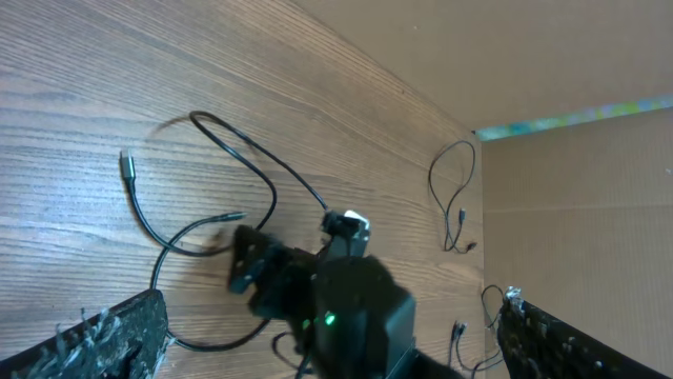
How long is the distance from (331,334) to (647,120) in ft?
3.023

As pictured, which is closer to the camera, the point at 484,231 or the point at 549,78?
the point at 549,78

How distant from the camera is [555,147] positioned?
0.885 m

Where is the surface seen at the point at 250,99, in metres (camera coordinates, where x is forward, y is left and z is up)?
(0.459, 0.117, 0.122)

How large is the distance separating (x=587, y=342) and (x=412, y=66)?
0.685 metres

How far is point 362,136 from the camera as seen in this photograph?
24.47 inches

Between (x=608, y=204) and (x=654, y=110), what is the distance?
233 millimetres

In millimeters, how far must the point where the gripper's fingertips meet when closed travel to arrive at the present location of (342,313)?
135

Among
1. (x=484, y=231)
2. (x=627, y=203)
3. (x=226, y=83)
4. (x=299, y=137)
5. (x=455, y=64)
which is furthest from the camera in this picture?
(x=484, y=231)

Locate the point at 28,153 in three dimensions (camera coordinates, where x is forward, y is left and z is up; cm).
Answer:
(29.3, 26.7, 3.2)

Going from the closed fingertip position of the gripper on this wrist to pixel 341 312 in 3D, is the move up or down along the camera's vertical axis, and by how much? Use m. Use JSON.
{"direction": "down", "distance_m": 0.046}

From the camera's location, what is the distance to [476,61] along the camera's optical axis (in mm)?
657

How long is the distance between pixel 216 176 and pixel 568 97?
77.0 cm

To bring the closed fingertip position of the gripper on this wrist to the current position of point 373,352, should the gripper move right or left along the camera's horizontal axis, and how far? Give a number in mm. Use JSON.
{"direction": "right", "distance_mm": 25}

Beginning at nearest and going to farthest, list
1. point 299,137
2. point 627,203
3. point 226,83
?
point 226,83
point 299,137
point 627,203

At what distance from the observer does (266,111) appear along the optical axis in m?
0.476

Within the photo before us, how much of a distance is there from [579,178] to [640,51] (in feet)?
1.084

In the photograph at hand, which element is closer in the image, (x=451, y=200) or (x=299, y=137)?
(x=299, y=137)

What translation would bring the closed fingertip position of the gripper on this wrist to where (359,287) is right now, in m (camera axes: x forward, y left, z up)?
(0.137, -0.015, -0.033)

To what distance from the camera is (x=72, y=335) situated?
6.6cm

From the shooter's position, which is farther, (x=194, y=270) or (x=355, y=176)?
(x=355, y=176)

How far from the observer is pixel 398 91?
0.722 m

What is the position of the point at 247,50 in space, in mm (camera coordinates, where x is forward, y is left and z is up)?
(463, 123, 190)

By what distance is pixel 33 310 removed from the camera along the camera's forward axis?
284mm

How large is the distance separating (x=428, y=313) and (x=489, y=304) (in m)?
0.300

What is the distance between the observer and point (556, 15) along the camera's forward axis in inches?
20.76

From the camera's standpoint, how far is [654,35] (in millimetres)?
553
